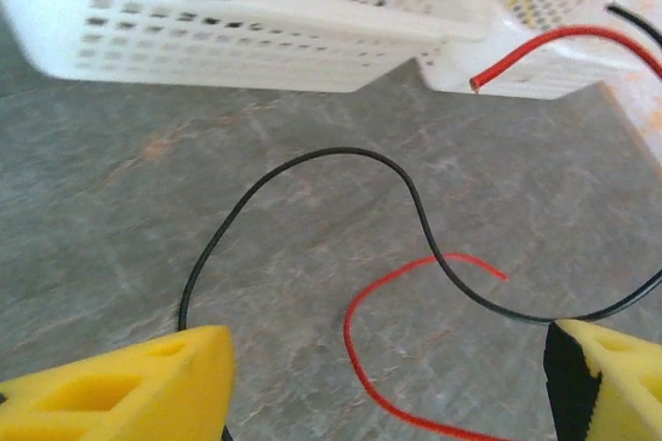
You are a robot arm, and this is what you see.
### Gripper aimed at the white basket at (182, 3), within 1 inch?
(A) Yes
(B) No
B

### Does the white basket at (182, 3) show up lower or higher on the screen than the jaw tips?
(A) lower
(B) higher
B

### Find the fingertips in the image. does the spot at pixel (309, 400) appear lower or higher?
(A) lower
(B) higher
A

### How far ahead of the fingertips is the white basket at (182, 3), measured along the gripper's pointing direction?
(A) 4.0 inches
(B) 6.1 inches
A

